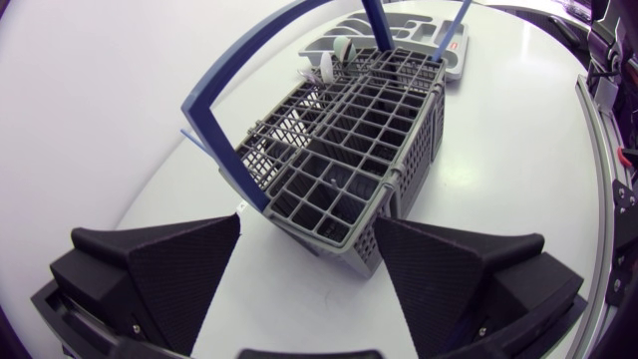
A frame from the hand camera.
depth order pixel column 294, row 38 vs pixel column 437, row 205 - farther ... Pixel column 294, row 38
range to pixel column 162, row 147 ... 540 millimetres
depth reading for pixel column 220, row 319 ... 221 millimetres
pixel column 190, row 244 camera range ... 63 millimetres
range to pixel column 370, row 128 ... 172 millimetres
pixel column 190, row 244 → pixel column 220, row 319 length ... 246 millimetres
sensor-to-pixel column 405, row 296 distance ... 69 millimetres
